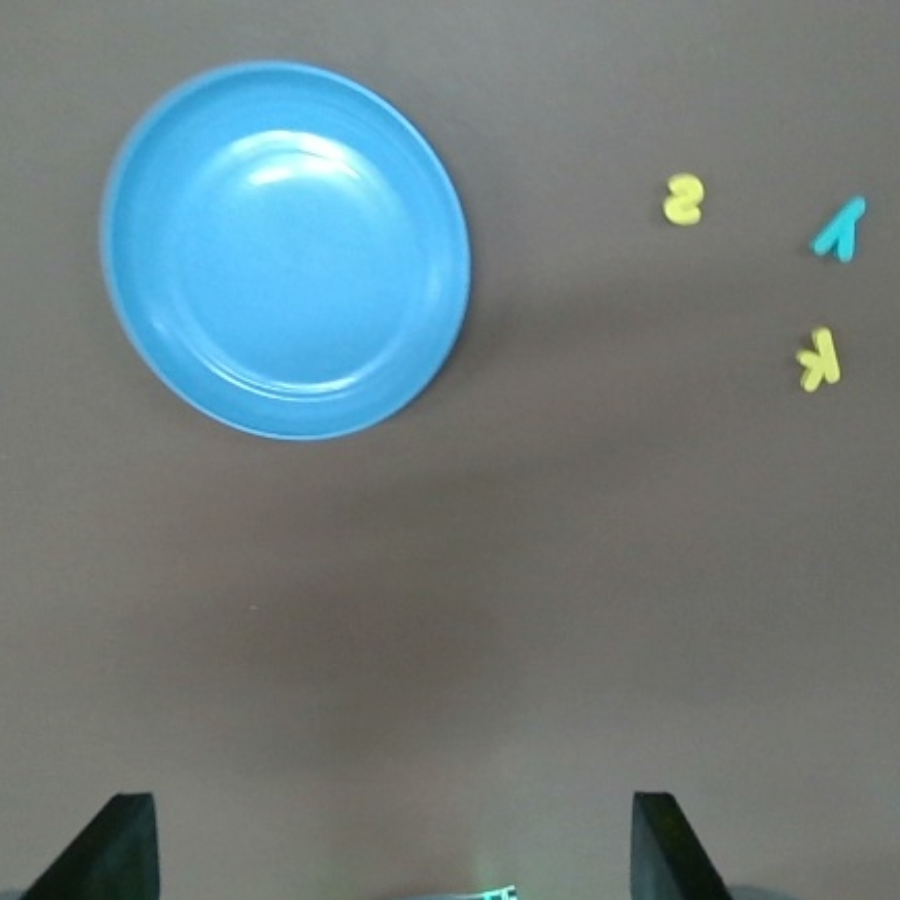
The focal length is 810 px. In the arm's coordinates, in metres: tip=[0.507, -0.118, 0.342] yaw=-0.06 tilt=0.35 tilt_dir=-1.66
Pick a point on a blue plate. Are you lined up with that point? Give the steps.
Blue plate: at (287, 239)
Going straight down, the gripper lands at: (433, 372)
Gap right in the picture ~ -0.079 m
Gap up in the picture ~ 0.072 m
Picture right, in the arm's axes = (cos(yaw), sin(yaw)) = (cos(-0.06), sin(-0.06)) = (0.998, -0.060)
Picture up, in the arm's axes = (-sin(yaw), cos(yaw)) = (0.060, 0.998)
Move = gap right * picture right + gap up * picture up = -0.079 * (0.998, -0.060) + 0.072 * (0.060, 0.998) = (-0.075, 0.077) m
Target = tip + move = (0.507, -0.118) + (-0.075, 0.077) = (0.432, -0.041) m
Distance to move = sqrt((-0.075)**2 + 0.077**2) = 0.107 m
Lined up (within 0.02 m)? 0.107 >= 0.02, so no
